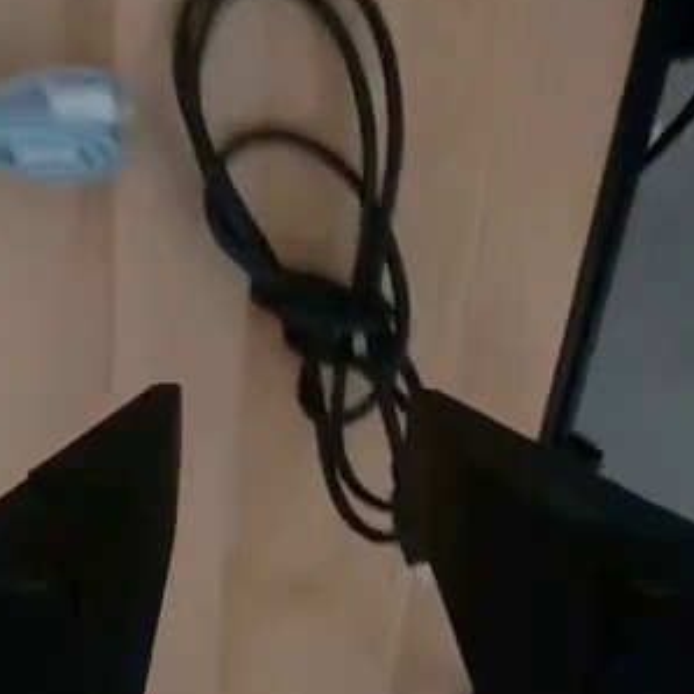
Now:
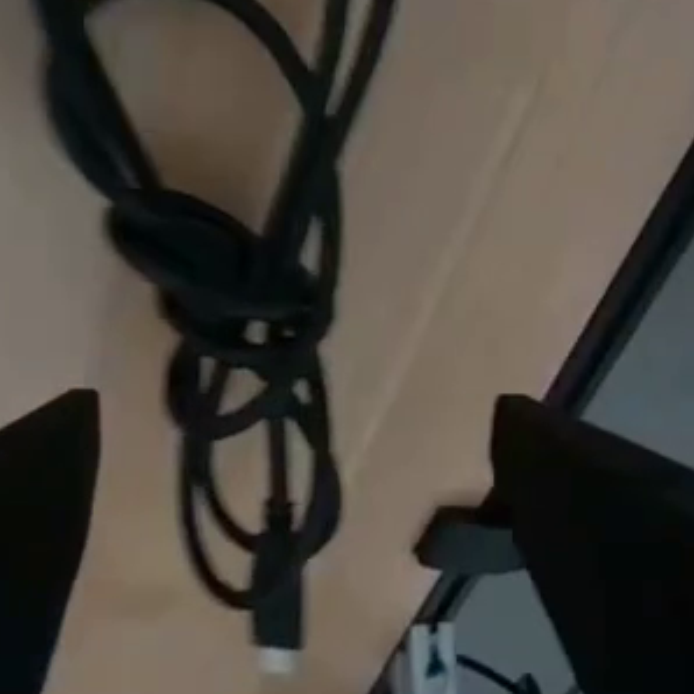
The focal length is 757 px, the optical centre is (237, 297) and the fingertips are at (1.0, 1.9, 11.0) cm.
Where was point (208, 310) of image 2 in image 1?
[324, 333]
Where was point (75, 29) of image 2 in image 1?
[219, 169]
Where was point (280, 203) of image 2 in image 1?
[360, 259]
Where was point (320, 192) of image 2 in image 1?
[385, 247]
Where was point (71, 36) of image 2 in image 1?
[217, 173]
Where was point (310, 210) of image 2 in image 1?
[382, 258]
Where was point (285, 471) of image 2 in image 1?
[400, 443]
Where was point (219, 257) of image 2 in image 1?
[326, 301]
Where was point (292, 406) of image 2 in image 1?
[396, 395]
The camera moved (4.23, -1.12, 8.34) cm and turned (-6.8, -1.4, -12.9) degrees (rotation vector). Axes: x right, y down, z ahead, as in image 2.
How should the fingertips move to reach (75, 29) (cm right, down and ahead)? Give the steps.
In image 1: (219, 169)
Lens distortion: small
Corrected for the turn = (219, 169) rotated by (6.8, 1.4, 12.9) degrees = (277, 76)
Parallax in x = 277 - 75 = 202 px
Pixels from centre = 277 - 237 = 40 px
Depth = (focal length × move right - pixels from centre × move ahead) / parallax = (757 × 4.23 - 40 × 8.34) / 202 = (3202.11 - 333.6) / 202 = 2868.51 / 202 = 14.2 cm
Right of the camera = (x - centre x) × depth / focal length = (75 - 237) × 14.2 / 757 = -3.0 cm
Down from the camera = (y - centre y) × depth / focal length = (29 - 297) × 14.2 / 757 = -5.0 cm
From the fingertips = (right, down, depth) - fingertips = (-3.0, -5.0, 14.2) - (1.0, 1.9, 11.0) = (-4.0, -6.9, 3.2) cm
Between the fingers? no
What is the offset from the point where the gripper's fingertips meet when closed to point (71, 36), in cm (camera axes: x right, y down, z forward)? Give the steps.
In image 1: (217, 173)
Lens distortion: small
Corrected for the turn = (217, 173) rotated by (6.8, 1.4, 12.9) degrees = (274, 80)
Parallax in x = 274 - 71 = 203 px
Pixels from centre = 274 - 237 = 37 px
Depth = (focal length × move right - pixels from centre × move ahead) / parallax = (757 × 4.23 - 37 × 8.34) / 203 = (3202.11 - 308.58) / 203 = 2893.53 / 203 = 14.3 cm
Right of the camera = (x - centre x) × depth / focal length = (71 - 237) × 14.3 / 757 = -3.1 cm
Down from the camera = (y - centre y) × depth / focal length = (36 - 297) × 14.3 / 757 = -4.9 cm
From the fingertips = (right, down, depth) - fingertips = (-3.1, -4.9, 14.3) - (1.0, 1.9, 11.0) = (-4.1, -6.8, 3.3) cm
Between the fingers? no
